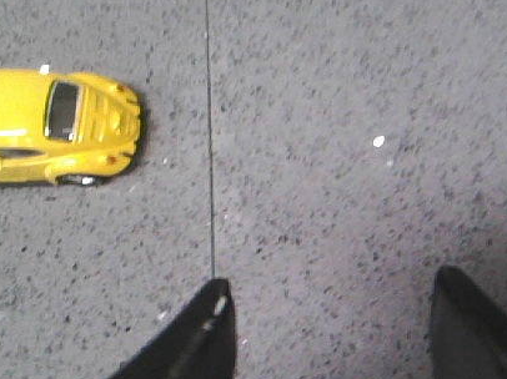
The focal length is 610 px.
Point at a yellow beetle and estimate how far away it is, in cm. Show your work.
Pixel: (6, 125)
Endpoints: (34, 72), (38, 180)
Apparent size = sqrt((38 - 34)^2 + (180 - 72)^2) = 108 px
Physical size: about 4.6 cm
Depth = focal length * physical size / apparent size = 610 * 4.6 / 108 = 26.0 cm
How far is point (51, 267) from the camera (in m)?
0.261
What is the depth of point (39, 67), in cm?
29.8
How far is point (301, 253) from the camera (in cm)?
24.8
